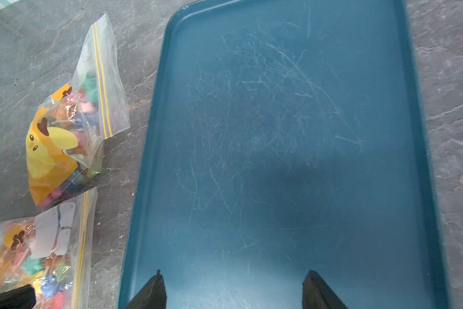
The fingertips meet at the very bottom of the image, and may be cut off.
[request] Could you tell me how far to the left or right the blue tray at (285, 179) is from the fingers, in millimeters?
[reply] Right by 50 mm.
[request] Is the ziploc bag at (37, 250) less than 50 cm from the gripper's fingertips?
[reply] Yes.
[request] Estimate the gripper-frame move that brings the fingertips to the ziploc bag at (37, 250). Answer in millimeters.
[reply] Left by 246 mm, down by 112 mm, forward by 130 mm.
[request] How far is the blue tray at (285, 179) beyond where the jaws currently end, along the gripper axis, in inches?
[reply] 4 in.
